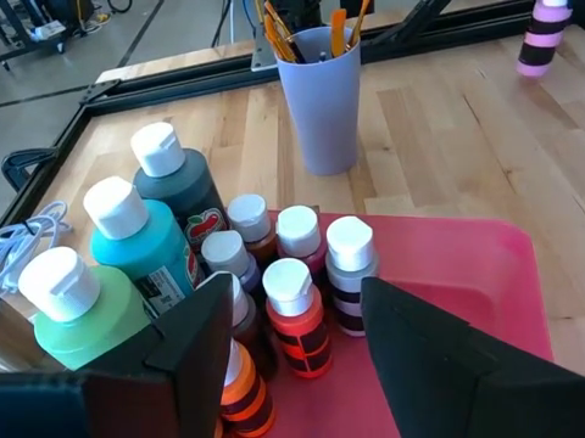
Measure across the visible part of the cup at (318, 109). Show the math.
Actual size ≈ 14.2 cm
Endpoints: (318, 28), (318, 174)
Size in pixels = 174 - 28 = 146 px
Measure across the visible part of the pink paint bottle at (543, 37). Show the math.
Actual size ≈ 3.4 cm
Endpoints: (527, 32), (559, 42)
Size in pixels = √((559 - 527)² + (42 - 32)²) = 34 px
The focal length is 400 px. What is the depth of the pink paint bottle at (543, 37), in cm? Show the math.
Distance = focal length × actual size / size in pixels = 400 × 3.4 / 34 = 40.0 cm
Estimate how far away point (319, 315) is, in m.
0.234
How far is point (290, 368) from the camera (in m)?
0.288
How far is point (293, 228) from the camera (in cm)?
24.6
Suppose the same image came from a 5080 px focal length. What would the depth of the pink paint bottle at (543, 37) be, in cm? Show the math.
Distance = focal length × actual size / size in pixels = 5080 × 3.4 / 34 = 508.0 cm
